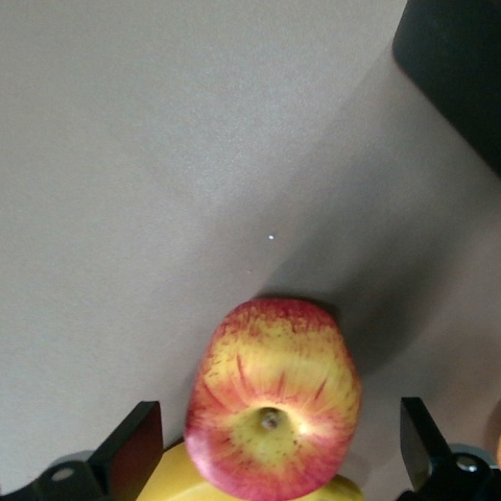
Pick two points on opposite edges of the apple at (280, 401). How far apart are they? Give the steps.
Physical size: about 5.9 cm
Edge pixels: (196, 378), (356, 422)
Size in the image = sqrt((356 - 196)^2 + (422 - 378)^2) = 166 px
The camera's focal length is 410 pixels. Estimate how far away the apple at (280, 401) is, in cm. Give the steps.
Distance from the camera = focal length * physical size / size in the image = 410 * 5.9 / 166 = 14.6 cm
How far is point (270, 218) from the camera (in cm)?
19.3
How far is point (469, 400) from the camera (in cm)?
20.9
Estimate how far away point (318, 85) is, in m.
0.19
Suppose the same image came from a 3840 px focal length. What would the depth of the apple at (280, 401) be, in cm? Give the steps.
Distance from the camera = focal length * physical size / size in the image = 3840 * 5.9 / 166 = 136.5 cm
